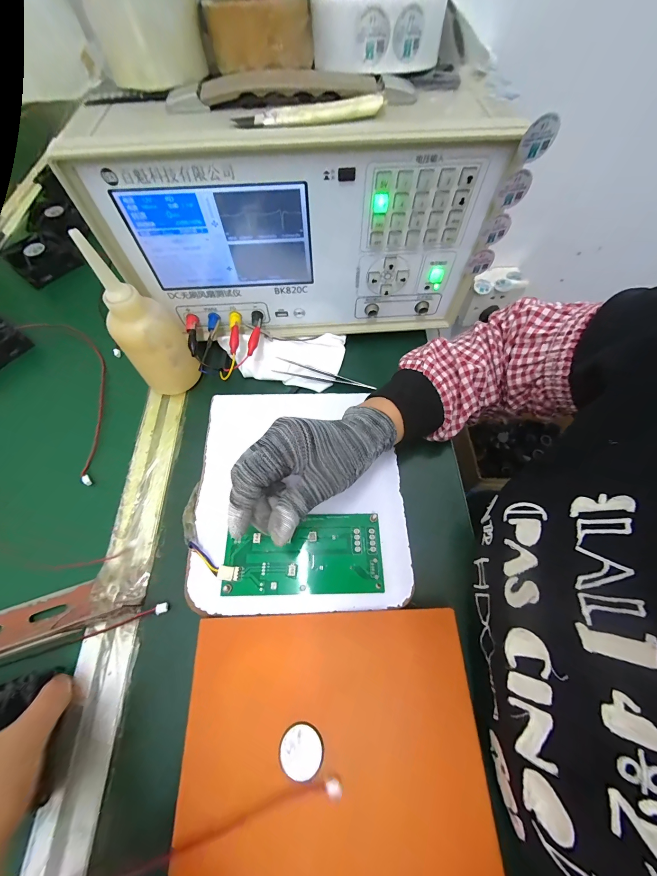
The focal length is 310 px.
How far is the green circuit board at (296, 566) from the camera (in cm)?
26.6
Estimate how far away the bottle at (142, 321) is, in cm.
30.5
